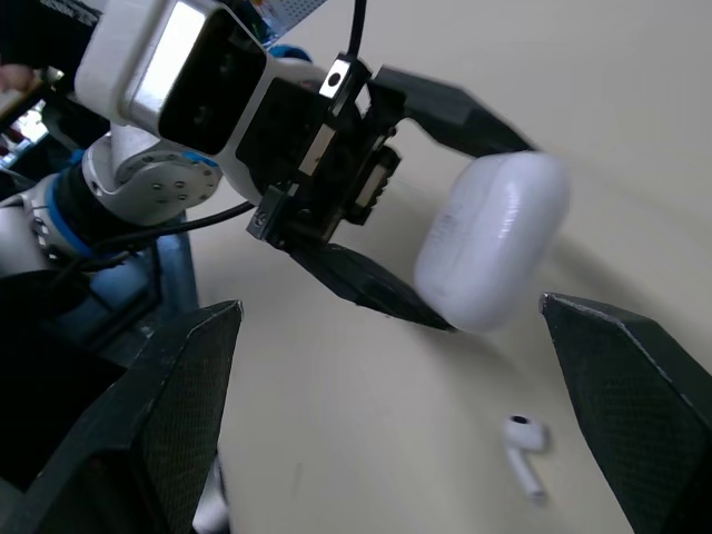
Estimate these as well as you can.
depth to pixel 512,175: 11 centimeters
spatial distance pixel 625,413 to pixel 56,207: 29 centimeters
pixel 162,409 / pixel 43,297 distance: 28 centimeters
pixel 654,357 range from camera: 6 centimeters
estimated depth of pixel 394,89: 16 centimeters
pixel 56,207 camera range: 25 centimeters
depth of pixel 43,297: 28 centimeters
